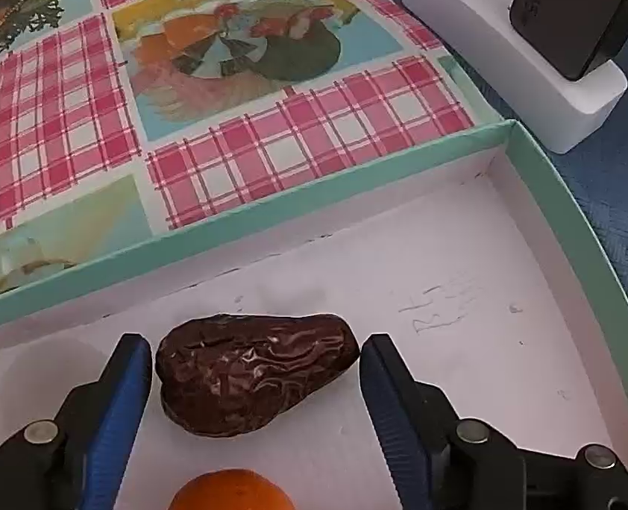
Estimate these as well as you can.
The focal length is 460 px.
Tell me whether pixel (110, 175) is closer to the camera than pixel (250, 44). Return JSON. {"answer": true}
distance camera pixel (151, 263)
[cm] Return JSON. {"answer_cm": 13}
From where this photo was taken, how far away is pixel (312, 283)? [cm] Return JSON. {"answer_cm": 15}
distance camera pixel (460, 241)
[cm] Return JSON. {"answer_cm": 15}
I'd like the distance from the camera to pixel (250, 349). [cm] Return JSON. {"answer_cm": 11}
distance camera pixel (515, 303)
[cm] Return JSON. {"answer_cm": 15}
